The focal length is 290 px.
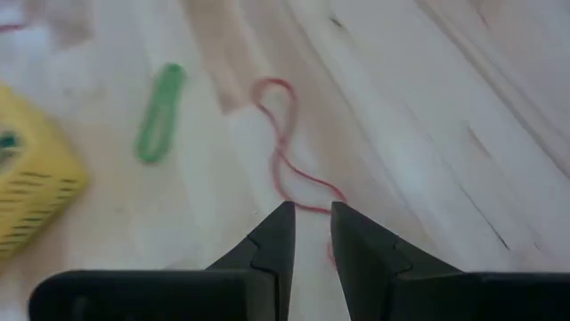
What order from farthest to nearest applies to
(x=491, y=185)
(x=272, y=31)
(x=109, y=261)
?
(x=272, y=31) > (x=109, y=261) > (x=491, y=185)

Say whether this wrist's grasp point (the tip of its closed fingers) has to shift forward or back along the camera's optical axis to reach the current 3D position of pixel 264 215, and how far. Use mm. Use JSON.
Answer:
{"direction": "forward", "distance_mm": 69}

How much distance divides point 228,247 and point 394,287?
0.135 metres

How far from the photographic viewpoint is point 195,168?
0.199 metres

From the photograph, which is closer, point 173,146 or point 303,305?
point 303,305

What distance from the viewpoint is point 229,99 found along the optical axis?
211 millimetres

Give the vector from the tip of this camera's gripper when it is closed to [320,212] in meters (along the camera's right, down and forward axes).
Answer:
(0.010, 0.011, 0.062)

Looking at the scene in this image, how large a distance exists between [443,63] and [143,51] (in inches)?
9.20

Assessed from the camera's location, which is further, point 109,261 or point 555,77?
point 109,261

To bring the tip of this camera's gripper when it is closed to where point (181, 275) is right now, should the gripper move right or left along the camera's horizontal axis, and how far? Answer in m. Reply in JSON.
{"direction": "left", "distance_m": 0.023}

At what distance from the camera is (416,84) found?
18.3cm

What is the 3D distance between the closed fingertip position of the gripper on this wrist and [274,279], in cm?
5.5

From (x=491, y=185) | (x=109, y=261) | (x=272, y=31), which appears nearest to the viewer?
(x=491, y=185)

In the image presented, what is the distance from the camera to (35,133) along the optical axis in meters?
0.172

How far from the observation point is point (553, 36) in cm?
17.4

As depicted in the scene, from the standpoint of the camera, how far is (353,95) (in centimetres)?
19.0

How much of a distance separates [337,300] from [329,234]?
0.116 feet

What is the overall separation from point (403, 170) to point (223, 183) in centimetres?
11.3

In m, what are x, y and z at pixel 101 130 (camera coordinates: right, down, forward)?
(-0.147, -0.026, 0.228)

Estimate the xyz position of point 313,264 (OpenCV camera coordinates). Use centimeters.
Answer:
(1.5, 5.7, 16.3)

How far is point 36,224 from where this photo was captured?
193mm

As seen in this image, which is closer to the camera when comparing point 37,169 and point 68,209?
point 37,169

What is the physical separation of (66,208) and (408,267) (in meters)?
0.240

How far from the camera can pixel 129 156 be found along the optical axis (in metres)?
0.215

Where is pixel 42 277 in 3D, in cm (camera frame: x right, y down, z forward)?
(-16.9, 8.0, 19.9)

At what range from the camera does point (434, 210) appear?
158mm

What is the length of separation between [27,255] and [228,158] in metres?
0.165
